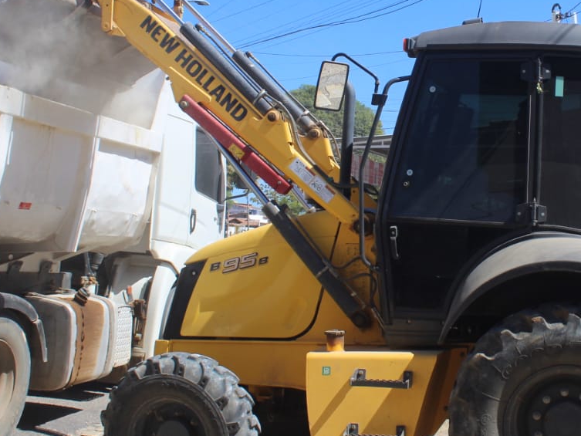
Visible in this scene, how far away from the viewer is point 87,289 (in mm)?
7790

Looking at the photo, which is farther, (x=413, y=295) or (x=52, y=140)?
(x=52, y=140)

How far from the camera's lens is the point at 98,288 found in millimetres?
8250

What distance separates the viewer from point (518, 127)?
15.8 ft

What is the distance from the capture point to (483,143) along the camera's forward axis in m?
4.88

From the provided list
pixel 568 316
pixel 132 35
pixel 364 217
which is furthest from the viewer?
pixel 132 35

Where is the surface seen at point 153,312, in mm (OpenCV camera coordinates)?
(-1165, 807, 8305)

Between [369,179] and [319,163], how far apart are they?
1.68 ft

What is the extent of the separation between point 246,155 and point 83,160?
5.71ft

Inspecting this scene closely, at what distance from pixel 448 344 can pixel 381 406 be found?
1.78 ft

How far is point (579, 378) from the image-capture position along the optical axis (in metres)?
4.43

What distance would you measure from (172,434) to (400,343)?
1.31 metres

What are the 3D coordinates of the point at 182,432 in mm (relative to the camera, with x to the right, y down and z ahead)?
(-561, 1134, 5112)

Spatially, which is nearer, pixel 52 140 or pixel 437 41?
pixel 437 41

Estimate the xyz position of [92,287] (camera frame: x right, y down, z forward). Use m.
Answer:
(-1.62, 0.56, 7.97)

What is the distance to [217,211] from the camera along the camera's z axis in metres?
9.41

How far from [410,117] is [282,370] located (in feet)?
5.61

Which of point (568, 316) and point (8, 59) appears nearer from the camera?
point (568, 316)

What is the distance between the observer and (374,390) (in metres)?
4.85

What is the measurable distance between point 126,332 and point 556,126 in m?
4.64

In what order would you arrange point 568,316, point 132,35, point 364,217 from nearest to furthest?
point 568,316 < point 364,217 < point 132,35

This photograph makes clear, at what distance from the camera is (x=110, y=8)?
643cm

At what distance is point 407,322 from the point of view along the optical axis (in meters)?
5.12
